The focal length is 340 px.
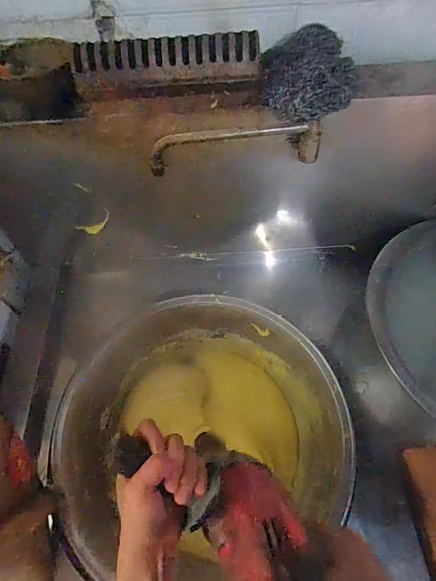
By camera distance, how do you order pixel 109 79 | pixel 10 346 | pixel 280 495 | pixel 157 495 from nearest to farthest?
pixel 157 495 → pixel 280 495 → pixel 109 79 → pixel 10 346

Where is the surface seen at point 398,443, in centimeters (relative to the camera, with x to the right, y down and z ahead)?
(31.7, 26.8, 60.2)

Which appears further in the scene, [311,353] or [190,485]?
[311,353]

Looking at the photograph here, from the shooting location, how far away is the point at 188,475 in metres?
0.345

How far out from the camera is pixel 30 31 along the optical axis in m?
0.518

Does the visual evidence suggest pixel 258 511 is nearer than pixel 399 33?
Yes

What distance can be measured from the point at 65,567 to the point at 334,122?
92.4 cm

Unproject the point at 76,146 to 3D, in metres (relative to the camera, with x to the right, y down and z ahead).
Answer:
(-0.295, -0.301, 0.719)

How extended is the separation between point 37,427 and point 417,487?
2.193 ft

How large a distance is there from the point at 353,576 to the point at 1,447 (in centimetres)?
49.2

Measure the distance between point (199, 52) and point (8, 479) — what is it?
2.110 feet

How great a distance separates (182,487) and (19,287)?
0.620 metres

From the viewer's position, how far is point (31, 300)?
765 millimetres

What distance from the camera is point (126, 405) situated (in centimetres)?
73.8

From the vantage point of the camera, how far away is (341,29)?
1.923 ft

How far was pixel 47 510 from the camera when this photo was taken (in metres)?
0.543

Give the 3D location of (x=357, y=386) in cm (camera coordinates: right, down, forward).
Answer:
(27.7, 19.1, 68.3)

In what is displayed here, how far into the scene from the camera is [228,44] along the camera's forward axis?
0.434 metres

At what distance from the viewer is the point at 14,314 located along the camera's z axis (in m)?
0.732

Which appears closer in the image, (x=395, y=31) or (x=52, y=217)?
(x=395, y=31)

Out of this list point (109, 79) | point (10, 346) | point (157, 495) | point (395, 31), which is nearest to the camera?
point (157, 495)

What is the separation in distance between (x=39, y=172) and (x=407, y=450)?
879 millimetres

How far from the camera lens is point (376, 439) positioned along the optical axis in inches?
24.37
